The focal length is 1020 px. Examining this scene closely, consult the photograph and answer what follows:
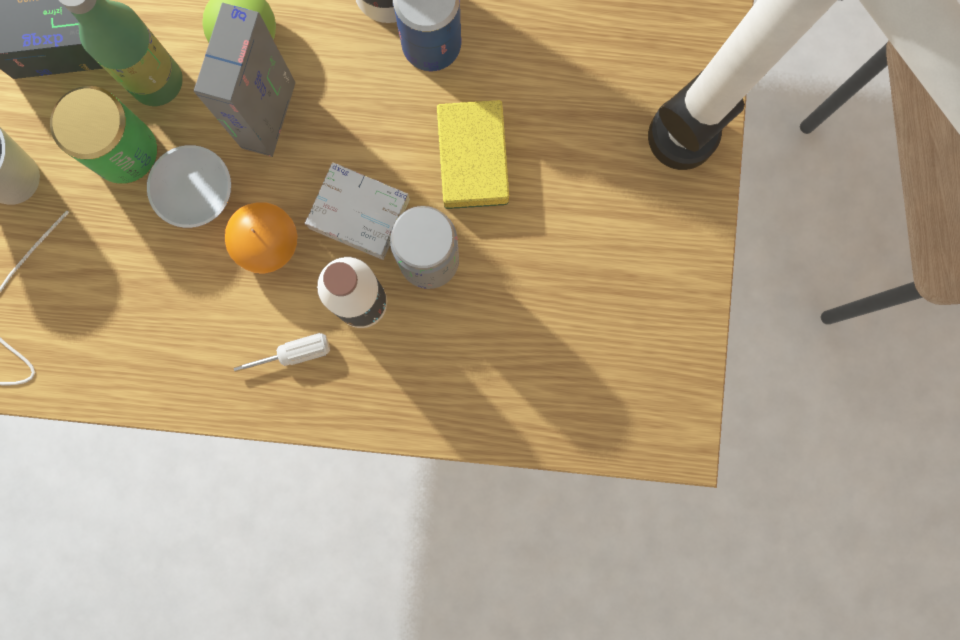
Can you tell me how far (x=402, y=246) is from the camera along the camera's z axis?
3.151 ft

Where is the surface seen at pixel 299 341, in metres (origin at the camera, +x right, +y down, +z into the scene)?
(-0.190, 0.023, 1.066)

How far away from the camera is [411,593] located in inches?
75.17

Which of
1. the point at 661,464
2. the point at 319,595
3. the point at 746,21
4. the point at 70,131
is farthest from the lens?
the point at 319,595

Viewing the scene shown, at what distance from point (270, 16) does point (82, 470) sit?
1180 millimetres

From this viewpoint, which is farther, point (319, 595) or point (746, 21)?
point (319, 595)

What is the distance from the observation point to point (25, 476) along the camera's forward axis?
192.9cm

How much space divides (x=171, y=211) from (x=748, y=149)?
127.3cm

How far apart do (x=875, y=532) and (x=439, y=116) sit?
1.316m

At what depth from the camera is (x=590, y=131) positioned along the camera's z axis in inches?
43.70

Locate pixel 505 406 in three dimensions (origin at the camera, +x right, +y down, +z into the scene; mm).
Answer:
(27, 92, 1078)

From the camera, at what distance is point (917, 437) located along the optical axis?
1945mm

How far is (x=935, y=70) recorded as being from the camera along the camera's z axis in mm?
629

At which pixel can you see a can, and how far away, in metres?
[429, 32], 1.002 metres

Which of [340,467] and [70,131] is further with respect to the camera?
[340,467]

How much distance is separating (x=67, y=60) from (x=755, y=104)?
136.4cm

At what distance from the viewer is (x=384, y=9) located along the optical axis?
1.086m

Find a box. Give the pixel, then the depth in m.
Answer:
(357, 210), 1.069 m

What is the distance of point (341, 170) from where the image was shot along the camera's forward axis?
1.073m
